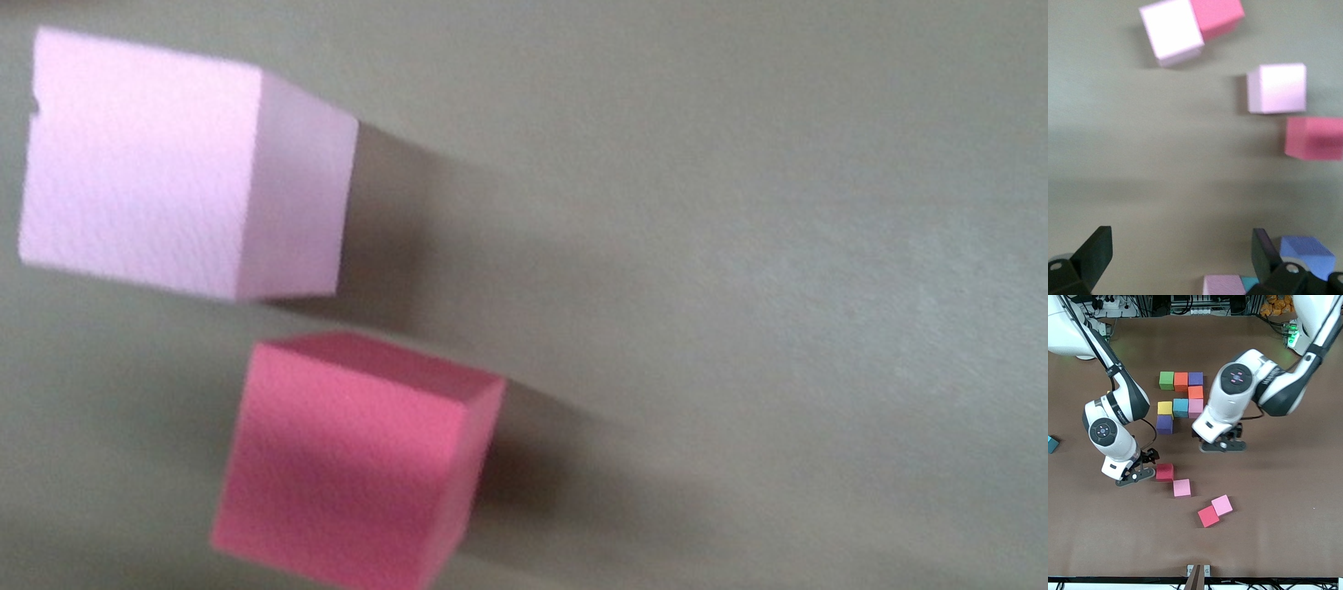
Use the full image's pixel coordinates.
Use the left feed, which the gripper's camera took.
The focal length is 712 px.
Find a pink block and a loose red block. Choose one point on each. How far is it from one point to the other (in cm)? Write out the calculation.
Pink block: at (185, 162), depth: about 17.4 cm
Loose red block: at (356, 466), depth: about 18.9 cm
Gap in the image plane: about 8.6 cm
Depth gap = 18.9 - 17.4 = 1.5 cm
Total distance = sqrt(gap in the image plane^2 + depth gap^2) = sqrt(8.6^2 + 1.5^2) = 8.7 cm
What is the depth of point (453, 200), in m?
0.239
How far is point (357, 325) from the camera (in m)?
0.246
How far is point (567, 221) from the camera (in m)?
0.237
